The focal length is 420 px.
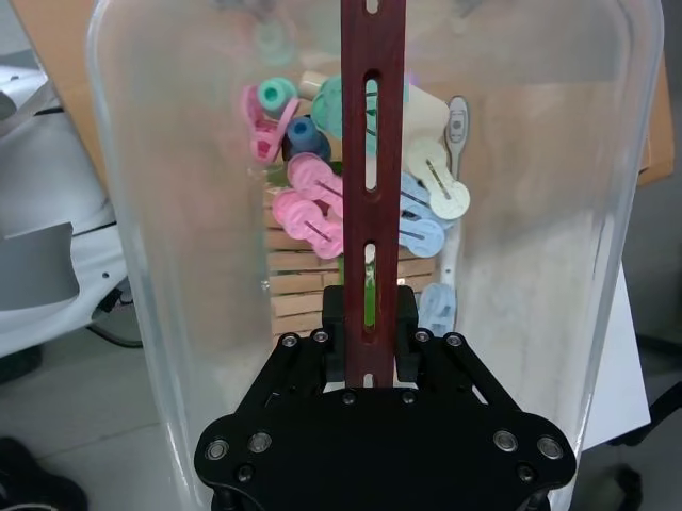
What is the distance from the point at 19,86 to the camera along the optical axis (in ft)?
1.699

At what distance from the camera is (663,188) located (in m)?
1.155

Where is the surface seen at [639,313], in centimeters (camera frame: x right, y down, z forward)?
(89.9, 17.1, 123.6)

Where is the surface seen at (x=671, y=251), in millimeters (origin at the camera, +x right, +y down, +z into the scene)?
(963, -13, 1197)

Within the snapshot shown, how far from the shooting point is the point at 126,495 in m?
1.085

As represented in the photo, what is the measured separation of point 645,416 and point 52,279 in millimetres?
752

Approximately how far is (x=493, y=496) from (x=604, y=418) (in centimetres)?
58.8

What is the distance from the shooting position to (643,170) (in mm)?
528

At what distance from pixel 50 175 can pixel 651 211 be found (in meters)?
1.404

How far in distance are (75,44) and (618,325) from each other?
69.6 cm

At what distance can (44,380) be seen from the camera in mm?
985

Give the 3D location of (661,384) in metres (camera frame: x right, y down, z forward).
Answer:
(0.979, 0.391, 1.258)

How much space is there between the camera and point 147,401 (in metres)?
1.031

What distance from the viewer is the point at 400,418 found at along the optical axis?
0.115m

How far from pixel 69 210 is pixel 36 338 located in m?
0.312

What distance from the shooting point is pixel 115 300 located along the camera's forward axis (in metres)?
0.758

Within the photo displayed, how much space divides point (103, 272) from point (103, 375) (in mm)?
452

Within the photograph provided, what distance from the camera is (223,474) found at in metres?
0.103
